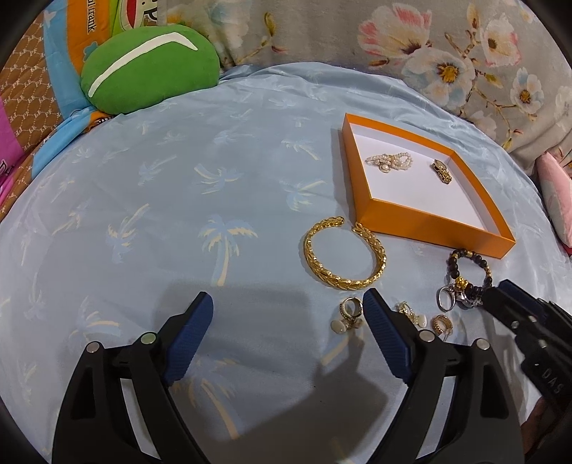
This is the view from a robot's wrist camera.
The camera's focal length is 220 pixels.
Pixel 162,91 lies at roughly 34.1 centimeters from the camera.
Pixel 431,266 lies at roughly 15.3 centimeters from the camera.
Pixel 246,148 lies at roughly 23.7 centimeters from the camera.
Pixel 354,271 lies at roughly 14.5 centimeters from the camera.
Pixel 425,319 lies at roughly 12.2 centimeters from the camera.
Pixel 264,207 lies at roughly 17.6 centimeters from the camera.
